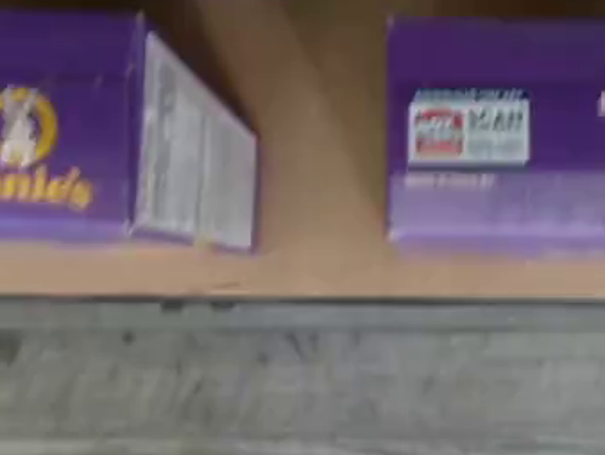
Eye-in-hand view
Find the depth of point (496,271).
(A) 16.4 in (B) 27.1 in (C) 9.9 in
A
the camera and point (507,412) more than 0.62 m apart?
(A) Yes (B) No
B
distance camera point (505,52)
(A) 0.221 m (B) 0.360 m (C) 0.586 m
A
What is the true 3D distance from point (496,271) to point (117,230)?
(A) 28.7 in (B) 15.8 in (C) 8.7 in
C
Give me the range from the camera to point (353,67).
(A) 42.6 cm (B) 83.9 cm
A
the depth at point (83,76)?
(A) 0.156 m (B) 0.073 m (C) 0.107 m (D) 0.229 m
D
